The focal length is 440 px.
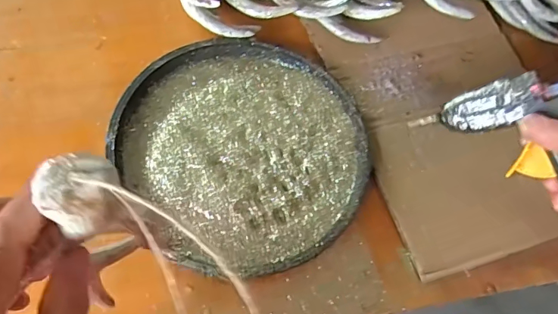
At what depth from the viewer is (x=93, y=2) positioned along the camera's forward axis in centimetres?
46.7

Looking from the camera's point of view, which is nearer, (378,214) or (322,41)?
(378,214)

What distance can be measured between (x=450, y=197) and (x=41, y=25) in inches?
17.66

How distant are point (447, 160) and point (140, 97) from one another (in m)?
0.299

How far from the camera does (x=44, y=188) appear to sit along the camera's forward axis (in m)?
0.160

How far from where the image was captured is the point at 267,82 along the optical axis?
0.439 meters

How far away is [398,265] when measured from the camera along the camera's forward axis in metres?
0.388

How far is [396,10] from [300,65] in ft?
0.340

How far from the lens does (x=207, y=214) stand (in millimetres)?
374

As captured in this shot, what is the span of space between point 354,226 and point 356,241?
0.044 feet

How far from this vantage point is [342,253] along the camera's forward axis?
1.267 feet

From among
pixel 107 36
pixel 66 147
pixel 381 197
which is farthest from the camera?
pixel 107 36

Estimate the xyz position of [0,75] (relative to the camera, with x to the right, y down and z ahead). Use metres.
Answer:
(-0.276, -0.081, 0.412)

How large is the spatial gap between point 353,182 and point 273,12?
0.594ft

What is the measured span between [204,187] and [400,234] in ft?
0.581

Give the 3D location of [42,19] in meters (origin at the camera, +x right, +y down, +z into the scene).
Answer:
(-0.254, -0.148, 0.449)

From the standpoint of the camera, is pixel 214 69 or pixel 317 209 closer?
pixel 317 209

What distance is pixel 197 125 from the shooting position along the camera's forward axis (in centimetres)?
40.8

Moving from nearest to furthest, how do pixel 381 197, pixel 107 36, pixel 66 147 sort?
pixel 66 147 < pixel 381 197 < pixel 107 36

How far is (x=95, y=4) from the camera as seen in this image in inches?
18.38

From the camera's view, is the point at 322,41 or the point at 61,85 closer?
the point at 61,85

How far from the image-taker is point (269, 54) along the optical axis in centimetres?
45.6

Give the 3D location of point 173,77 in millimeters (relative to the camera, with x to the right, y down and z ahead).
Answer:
(-106, -80, 432)
